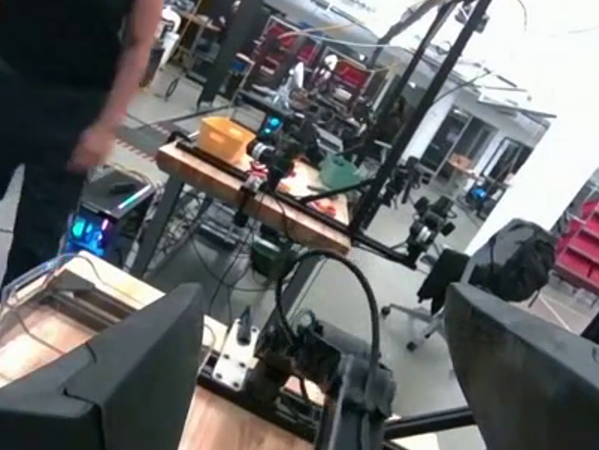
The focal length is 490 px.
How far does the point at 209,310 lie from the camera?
2389 mm

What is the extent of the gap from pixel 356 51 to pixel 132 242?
3.63 metres

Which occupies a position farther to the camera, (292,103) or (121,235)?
(292,103)

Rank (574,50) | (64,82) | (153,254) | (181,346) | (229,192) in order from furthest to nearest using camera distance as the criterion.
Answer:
(574,50) → (153,254) → (229,192) → (64,82) → (181,346)

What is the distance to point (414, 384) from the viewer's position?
292.1cm

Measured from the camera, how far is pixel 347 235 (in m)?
1.86

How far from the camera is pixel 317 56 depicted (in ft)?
16.20

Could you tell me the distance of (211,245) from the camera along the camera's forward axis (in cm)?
288.6

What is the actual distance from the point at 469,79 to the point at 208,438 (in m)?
5.13

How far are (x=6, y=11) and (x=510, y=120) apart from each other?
16.231 ft

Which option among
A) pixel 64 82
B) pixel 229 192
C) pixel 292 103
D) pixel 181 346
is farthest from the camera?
pixel 292 103

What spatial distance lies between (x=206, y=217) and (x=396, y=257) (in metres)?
1.45

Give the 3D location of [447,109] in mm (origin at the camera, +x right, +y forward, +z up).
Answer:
(1583, 5236, 1236)

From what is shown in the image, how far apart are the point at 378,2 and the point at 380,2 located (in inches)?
0.57

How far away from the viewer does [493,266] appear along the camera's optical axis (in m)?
3.00

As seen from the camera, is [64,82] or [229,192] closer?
[64,82]

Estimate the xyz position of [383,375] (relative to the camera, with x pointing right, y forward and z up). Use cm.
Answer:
(6.4, 37.6, -11.7)

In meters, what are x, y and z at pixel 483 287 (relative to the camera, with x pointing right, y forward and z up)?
(1.154, 3.079, -0.395)

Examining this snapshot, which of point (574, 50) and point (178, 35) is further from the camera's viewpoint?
point (178, 35)

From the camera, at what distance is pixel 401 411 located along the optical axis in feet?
8.54

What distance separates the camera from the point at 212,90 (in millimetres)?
5299

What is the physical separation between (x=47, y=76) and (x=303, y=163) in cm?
142.4

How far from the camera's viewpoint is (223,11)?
5.13 meters
